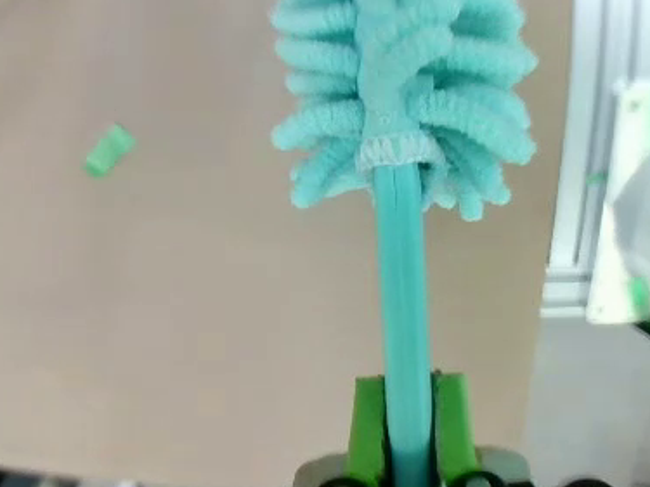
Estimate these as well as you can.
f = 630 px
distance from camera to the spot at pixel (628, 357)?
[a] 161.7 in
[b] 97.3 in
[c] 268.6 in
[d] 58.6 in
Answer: [d] 58.6 in
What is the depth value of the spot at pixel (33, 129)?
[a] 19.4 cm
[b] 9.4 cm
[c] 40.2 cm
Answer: [c] 40.2 cm
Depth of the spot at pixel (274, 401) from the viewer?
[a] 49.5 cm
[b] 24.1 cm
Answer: [a] 49.5 cm
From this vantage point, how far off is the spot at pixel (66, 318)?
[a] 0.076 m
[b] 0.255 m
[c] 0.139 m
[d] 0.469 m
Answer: [d] 0.469 m
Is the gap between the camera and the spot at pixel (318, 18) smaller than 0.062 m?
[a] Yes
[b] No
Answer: [b] No
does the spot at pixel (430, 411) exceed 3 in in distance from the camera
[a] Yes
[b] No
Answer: [a] Yes
